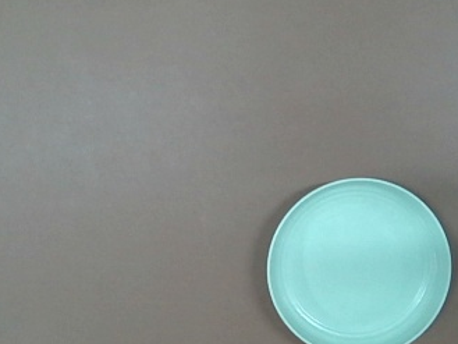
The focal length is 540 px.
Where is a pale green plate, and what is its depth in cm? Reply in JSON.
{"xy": [359, 256], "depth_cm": 60.3}
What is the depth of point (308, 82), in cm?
59.2
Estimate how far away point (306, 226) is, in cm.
59.9
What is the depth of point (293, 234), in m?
0.60
